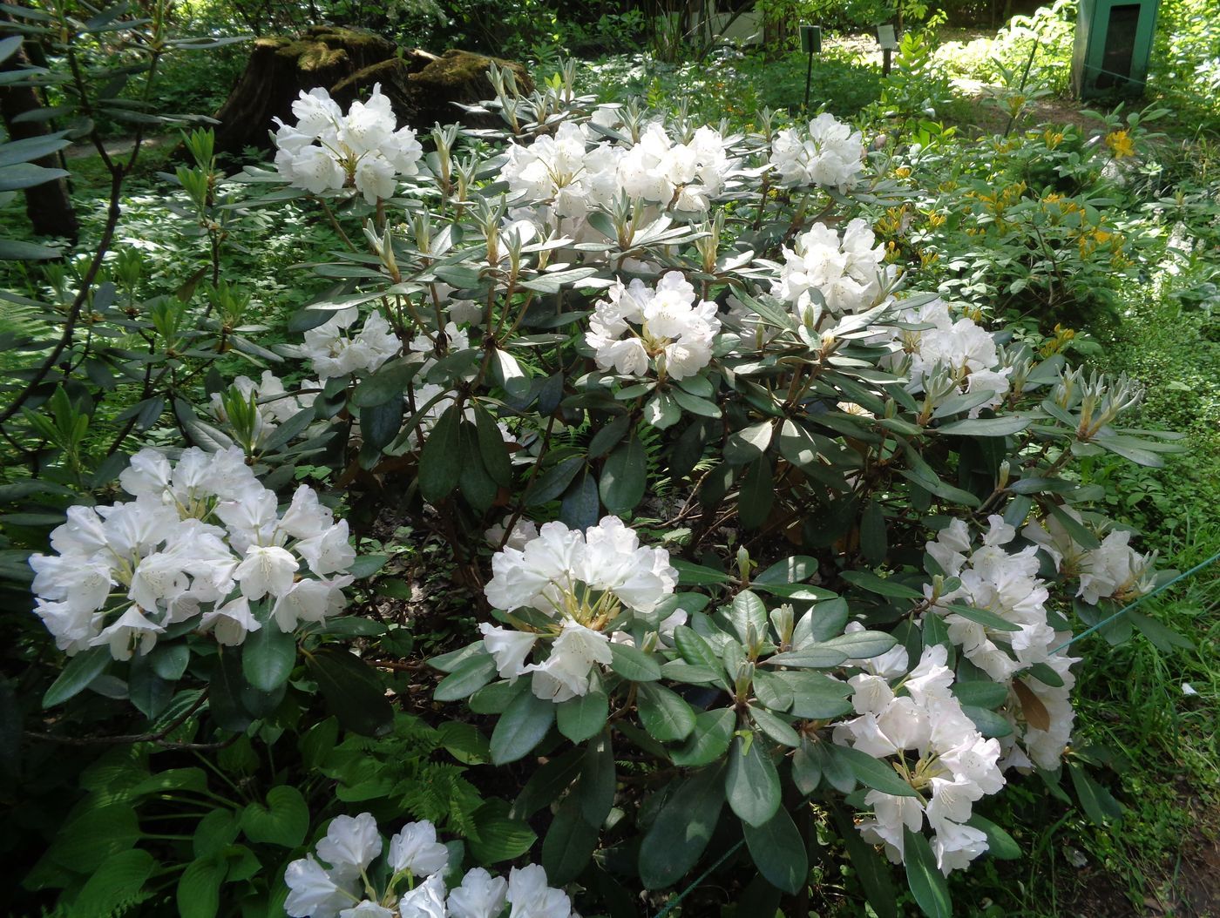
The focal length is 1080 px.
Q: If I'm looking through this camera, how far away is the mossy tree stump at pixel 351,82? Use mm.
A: 2526 mm
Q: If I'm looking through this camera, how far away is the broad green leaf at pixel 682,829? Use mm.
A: 908 mm
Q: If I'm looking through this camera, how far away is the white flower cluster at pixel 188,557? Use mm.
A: 890 mm
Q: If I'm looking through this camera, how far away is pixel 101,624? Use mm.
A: 898 mm
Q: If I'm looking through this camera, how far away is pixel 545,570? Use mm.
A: 880 mm
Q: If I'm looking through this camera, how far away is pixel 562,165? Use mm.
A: 1156 mm
